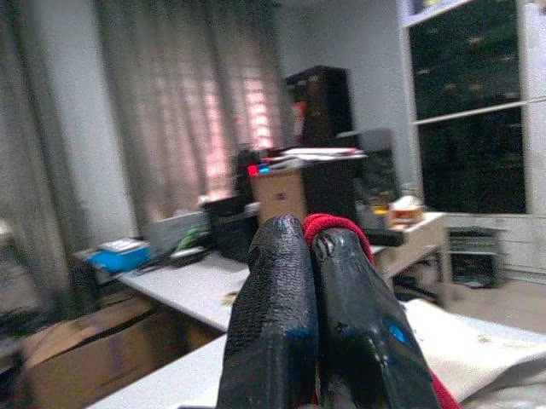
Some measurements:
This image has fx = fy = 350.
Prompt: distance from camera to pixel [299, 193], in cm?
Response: 104.9

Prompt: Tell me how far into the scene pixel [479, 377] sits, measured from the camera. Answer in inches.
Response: 16.9

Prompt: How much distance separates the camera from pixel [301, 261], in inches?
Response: 2.8

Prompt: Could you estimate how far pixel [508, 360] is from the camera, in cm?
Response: 42.7

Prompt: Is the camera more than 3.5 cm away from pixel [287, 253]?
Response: yep

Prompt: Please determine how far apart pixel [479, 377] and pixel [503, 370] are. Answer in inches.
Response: 1.1

